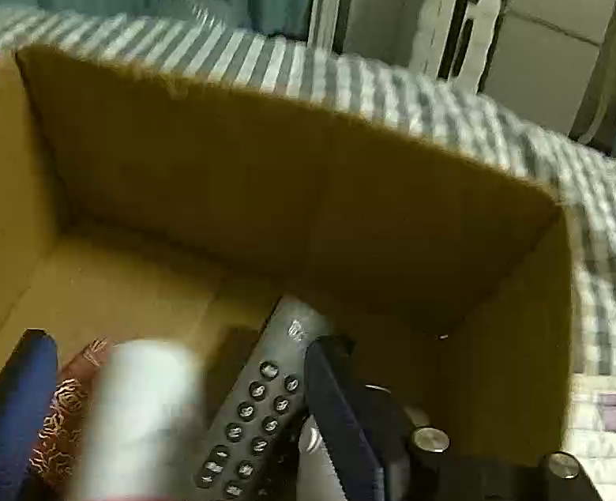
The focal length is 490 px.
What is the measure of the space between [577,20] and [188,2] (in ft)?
4.228

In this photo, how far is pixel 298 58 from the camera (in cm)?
36.6

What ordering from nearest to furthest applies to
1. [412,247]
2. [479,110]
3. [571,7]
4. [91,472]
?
[91,472] < [412,247] < [479,110] < [571,7]

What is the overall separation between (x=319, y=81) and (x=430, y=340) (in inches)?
8.07

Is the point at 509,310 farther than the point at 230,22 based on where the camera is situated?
No

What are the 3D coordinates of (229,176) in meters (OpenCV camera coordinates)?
(-0.030, -0.029, 0.186)

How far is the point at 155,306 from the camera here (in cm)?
22.0

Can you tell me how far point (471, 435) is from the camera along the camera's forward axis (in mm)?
159

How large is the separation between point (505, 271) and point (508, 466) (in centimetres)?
11.2

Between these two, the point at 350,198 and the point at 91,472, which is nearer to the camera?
the point at 91,472

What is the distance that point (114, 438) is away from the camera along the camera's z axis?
15.3 centimetres

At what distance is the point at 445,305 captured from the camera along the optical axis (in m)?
0.213

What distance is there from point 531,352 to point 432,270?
0.211ft

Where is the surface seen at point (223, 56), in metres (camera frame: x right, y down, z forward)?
(-0.059, -0.145, 0.341)

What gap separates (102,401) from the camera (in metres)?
0.165

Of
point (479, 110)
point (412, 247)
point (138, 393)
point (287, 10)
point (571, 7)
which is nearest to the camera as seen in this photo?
point (138, 393)

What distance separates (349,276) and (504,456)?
111mm

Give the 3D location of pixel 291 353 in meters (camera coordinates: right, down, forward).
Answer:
(-0.006, 0.041, 0.195)

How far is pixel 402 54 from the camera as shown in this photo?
1631 millimetres

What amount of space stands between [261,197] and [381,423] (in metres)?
0.123

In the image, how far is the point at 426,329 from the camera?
0.232 metres

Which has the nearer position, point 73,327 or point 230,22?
point 73,327

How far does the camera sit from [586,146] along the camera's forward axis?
1.873 meters
